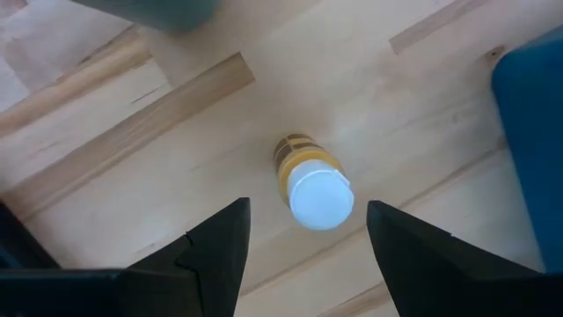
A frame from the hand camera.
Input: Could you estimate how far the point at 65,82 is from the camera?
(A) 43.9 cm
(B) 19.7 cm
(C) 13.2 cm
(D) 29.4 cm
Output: B
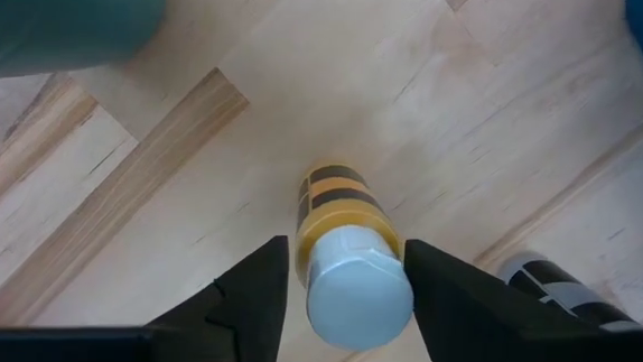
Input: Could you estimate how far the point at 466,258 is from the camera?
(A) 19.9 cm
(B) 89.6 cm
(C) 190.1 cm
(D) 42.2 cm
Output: A
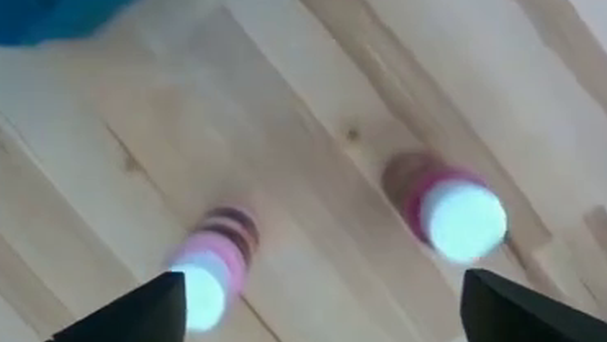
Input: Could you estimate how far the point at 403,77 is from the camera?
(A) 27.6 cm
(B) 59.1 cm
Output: A
